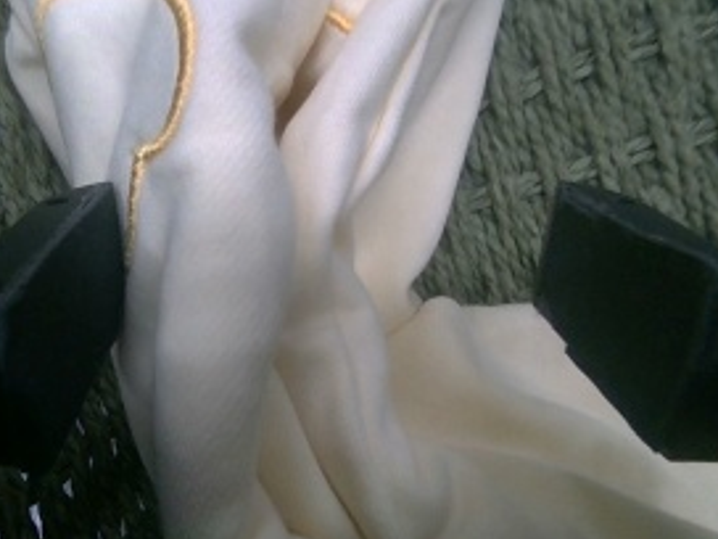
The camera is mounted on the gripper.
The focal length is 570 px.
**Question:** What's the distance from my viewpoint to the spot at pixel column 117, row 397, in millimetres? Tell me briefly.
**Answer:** Looks like 129 millimeters.

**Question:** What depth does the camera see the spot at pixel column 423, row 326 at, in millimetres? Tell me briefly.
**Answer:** About 124 millimeters.

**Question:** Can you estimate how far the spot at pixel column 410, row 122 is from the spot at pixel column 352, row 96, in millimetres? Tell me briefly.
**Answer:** Close to 38 millimeters.

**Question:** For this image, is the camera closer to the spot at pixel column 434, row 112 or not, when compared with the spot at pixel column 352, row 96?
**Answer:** No.

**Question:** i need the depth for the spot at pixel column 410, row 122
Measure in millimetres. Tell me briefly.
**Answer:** 125 millimeters from the camera.

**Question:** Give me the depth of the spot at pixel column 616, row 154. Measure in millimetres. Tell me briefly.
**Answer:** Estimated at 136 millimeters.

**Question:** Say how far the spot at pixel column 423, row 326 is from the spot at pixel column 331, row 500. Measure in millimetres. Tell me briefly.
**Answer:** I get 49 millimeters.

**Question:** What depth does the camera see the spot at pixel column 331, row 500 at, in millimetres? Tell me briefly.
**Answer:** Somewhere near 84 millimeters.

